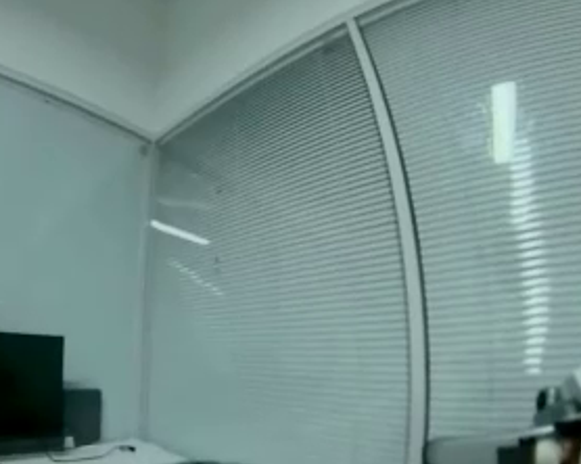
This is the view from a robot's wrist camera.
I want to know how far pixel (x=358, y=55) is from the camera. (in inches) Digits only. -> 43.2
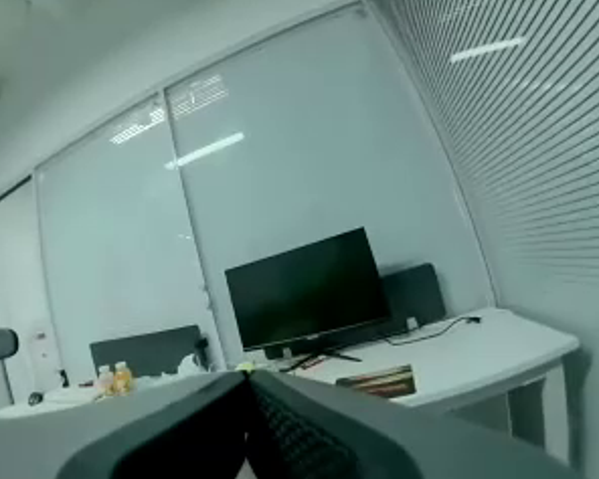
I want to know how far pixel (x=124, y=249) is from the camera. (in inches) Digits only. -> 58.5
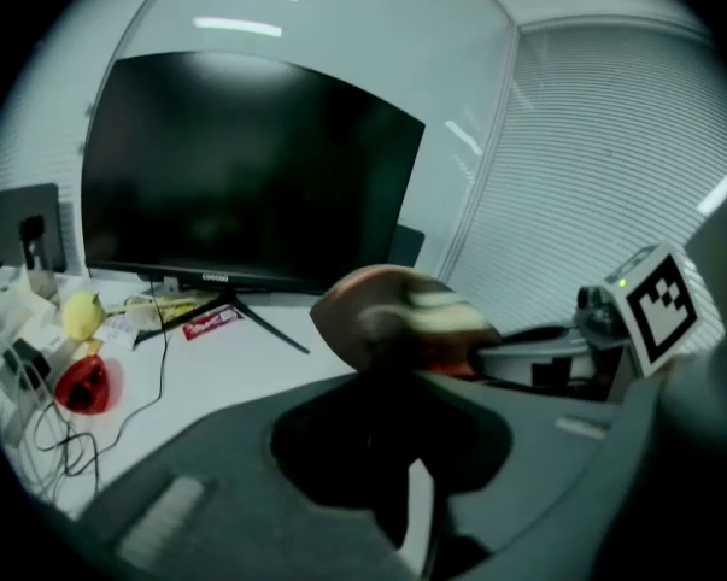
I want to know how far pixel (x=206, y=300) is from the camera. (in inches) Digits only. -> 12.2
